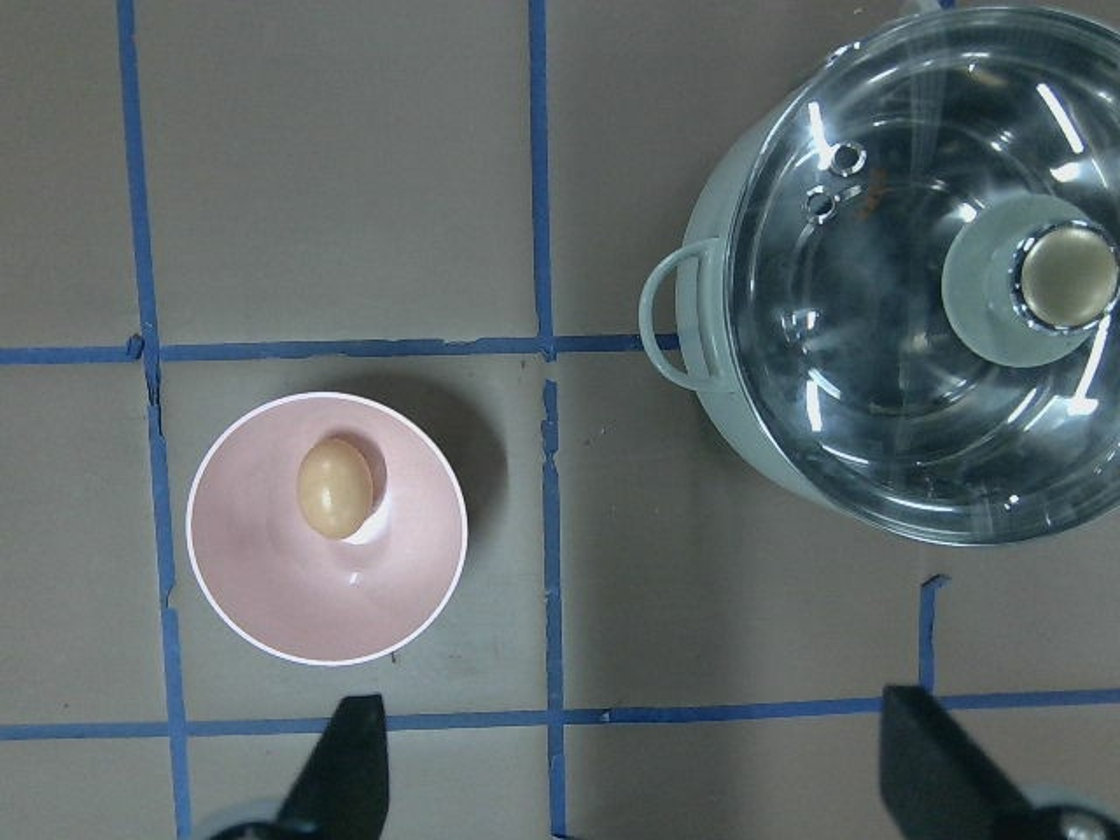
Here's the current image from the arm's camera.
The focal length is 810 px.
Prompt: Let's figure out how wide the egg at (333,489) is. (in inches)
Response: 1.6 inches wide.

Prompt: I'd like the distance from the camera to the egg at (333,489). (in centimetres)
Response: Estimated at 46.0 centimetres.

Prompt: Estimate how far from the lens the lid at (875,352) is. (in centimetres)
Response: The camera is 45.6 centimetres from the lid at (875,352).

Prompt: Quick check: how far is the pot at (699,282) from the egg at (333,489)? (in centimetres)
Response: I get 23.4 centimetres.

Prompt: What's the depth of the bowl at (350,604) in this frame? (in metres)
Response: Looks like 0.474 metres.

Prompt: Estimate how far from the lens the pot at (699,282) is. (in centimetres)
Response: About 37.6 centimetres from the camera.

